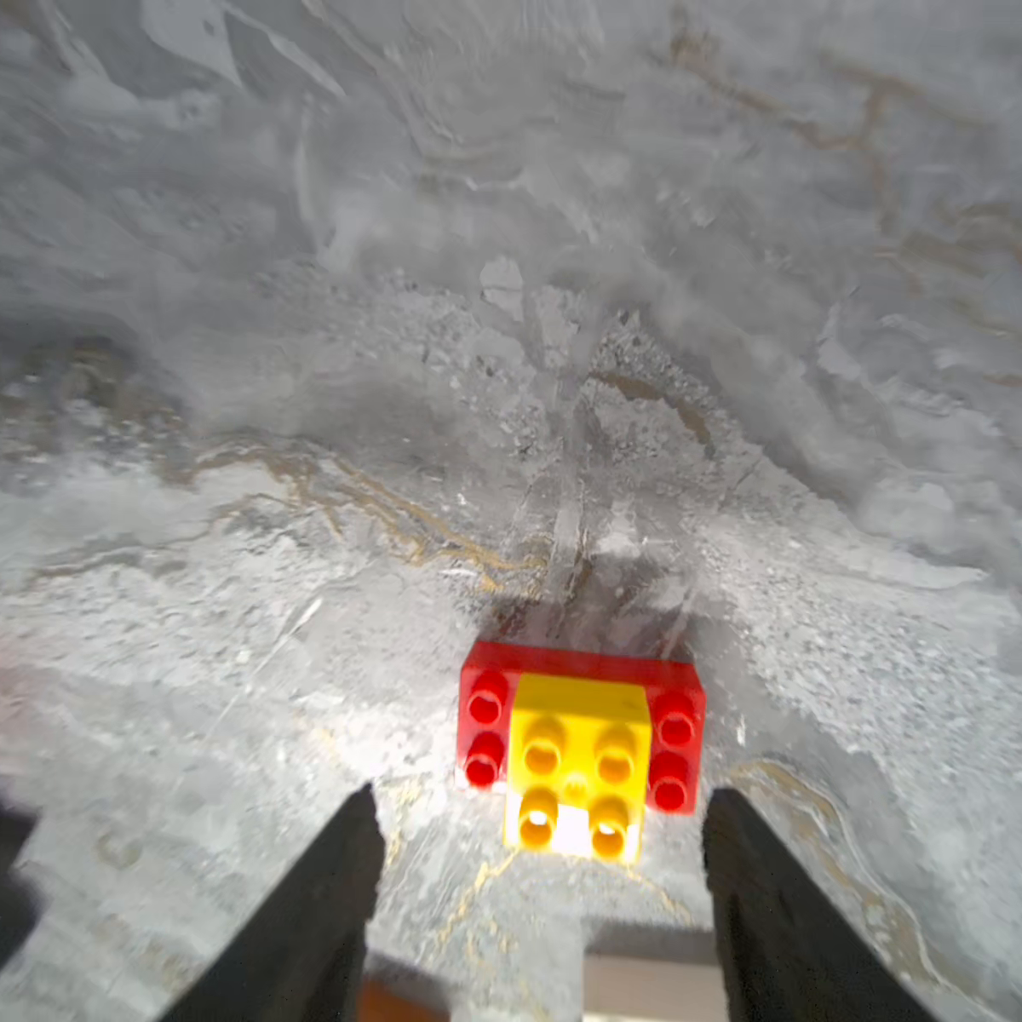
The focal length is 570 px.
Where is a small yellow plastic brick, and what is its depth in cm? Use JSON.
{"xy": [582, 726], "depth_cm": 13.3}
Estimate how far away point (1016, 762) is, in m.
0.16
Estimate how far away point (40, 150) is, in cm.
15.9
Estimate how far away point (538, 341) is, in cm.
15.7
